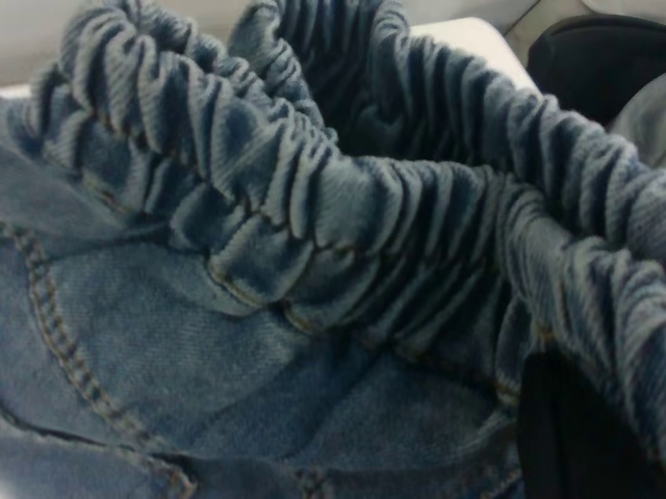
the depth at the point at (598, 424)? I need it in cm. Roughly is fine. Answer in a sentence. In this image, the depth of the point at (598, 424) is roughly 10 centimetres.
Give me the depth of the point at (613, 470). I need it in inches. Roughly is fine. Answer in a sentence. In camera coordinates, the point at (613, 470) has a depth of 3 inches.
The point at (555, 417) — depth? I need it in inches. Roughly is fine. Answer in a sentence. Relative to the camera, the point at (555, 417) sits at a depth of 4 inches.
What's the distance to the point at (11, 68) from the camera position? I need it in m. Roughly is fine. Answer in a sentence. In camera coordinates, the point at (11, 68) has a depth of 0.34 metres.
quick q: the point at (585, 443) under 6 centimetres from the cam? no
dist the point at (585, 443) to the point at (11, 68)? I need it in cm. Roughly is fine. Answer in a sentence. A string stretched from the point at (585, 443) to the point at (11, 68) would measure 35 centimetres.
